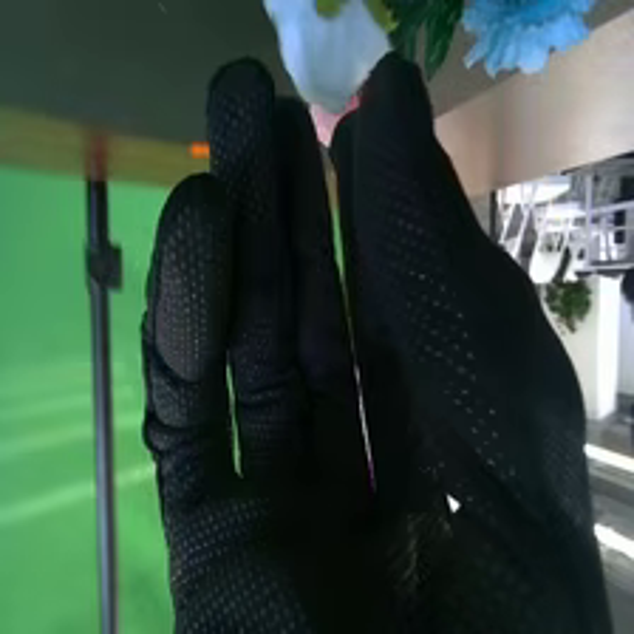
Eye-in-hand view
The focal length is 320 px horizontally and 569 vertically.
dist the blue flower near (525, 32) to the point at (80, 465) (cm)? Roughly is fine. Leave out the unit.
125

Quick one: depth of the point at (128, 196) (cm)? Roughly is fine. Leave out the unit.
106

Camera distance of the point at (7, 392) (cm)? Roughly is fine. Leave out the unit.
90

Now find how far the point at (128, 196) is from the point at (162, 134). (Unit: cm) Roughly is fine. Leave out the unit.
96

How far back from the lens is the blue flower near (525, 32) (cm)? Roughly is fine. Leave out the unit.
12

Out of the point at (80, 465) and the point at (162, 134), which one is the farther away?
point at (80, 465)

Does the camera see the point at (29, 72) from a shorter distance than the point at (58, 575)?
yes

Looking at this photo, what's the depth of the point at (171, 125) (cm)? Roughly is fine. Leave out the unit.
26

